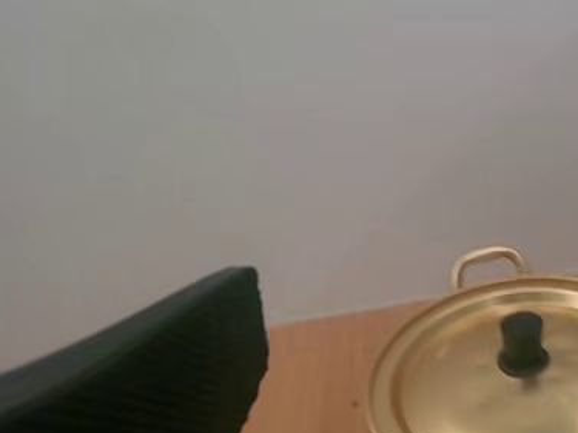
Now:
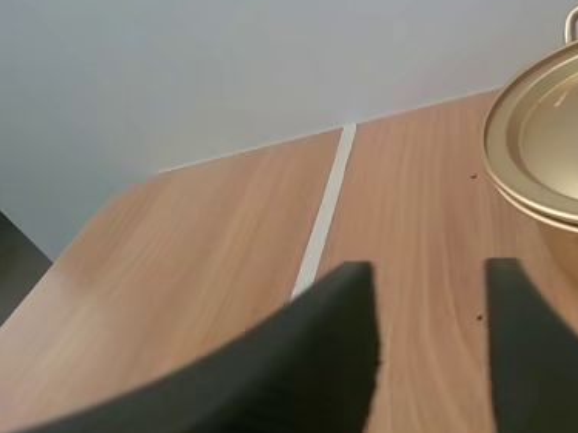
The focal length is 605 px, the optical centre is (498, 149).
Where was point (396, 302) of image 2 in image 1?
out of view
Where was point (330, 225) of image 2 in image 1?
out of view
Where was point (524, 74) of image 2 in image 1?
[413, 319]
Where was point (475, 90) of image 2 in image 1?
[366, 306]
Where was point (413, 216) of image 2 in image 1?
out of view
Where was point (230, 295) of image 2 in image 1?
out of view
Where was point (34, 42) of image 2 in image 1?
out of view
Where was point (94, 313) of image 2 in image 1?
out of view
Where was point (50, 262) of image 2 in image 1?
out of view
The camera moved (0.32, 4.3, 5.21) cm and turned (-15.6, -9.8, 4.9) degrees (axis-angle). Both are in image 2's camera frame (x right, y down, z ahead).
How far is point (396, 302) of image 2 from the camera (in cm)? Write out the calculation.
Match in image 1: out of view, so can't triangulate
Estimated depth ≈ 31.8 cm
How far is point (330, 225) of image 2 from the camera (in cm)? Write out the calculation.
Match in image 1: out of view, so can't triangulate
Estimated depth ≈ 39.4 cm
